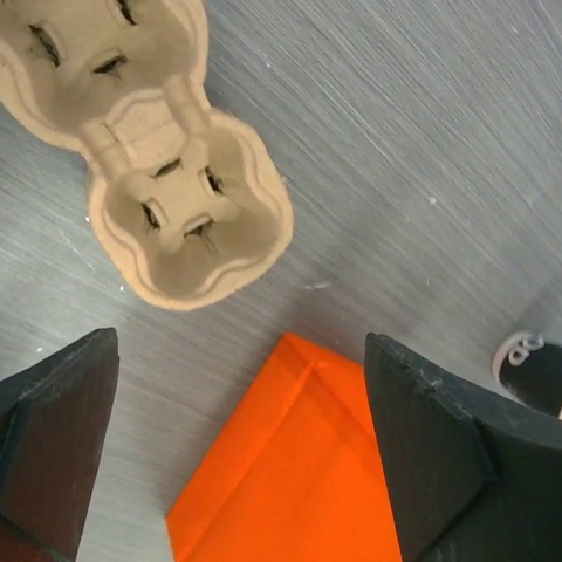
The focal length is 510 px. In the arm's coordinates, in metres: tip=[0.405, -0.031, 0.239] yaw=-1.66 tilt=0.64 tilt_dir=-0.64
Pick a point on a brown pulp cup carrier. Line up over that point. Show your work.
Brown pulp cup carrier: at (91, 64)
Going straight down, the gripper lands at: (141, 226)
Gap right in the picture ≈ -0.019 m
Gap up in the picture ≈ 0.088 m
Picture right, in the arm's axes = (cos(yaw), sin(yaw)) = (cos(-1.66), sin(-1.66)) = (-0.089, -0.996)
Picture up, in the arm's axes = (-sin(yaw), cos(yaw)) = (0.996, -0.089)
Move = gap right · picture right + gap up · picture up = -0.019 · (-0.089, -0.996) + 0.088 · (0.996, -0.089) = (0.089, 0.011) m
Goal = tip + move = (0.405, -0.031) + (0.089, 0.011) = (0.494, -0.020) m
Length of the move = √(0.089² + 0.011²) = 0.090 m
Lined up before the move (within 0.02 m)? 0.090 ≥ 0.02, so no
